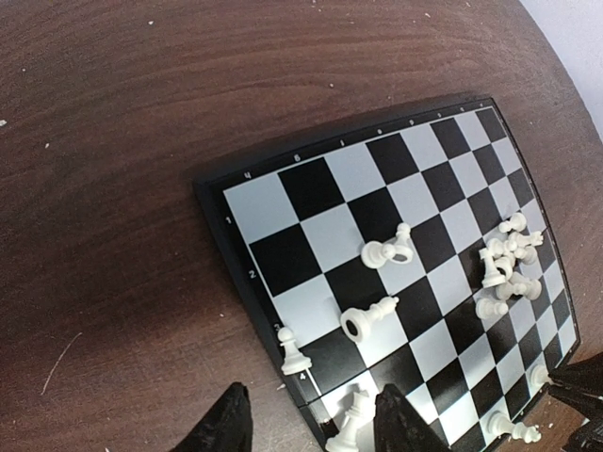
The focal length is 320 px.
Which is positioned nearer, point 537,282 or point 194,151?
point 194,151

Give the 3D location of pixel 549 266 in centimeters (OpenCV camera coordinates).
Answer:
(22.5, 3.0, 23.9)

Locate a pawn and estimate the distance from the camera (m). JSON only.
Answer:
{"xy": [293, 353], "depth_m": 0.156}

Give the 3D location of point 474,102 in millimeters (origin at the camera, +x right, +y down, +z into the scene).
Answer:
(148, -120, 244)

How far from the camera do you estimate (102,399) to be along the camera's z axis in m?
0.144

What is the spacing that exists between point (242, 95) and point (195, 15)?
92 mm

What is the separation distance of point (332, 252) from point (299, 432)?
116 mm

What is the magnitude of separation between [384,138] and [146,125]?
159mm

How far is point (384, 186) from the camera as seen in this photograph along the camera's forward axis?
0.650ft

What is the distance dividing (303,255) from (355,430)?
10.7 cm

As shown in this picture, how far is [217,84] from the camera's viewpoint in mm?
197

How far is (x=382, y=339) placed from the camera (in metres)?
0.180

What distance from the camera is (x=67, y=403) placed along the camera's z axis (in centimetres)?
13.6

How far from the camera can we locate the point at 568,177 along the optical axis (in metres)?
0.304

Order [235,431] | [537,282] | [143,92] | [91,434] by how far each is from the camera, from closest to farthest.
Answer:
[235,431], [91,434], [143,92], [537,282]

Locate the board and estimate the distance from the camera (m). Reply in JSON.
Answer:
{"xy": [311, 184], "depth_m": 0.185}

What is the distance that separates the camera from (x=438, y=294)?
0.644 feet

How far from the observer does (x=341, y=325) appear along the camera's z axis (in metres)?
0.175

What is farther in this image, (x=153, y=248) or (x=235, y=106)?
(x=235, y=106)
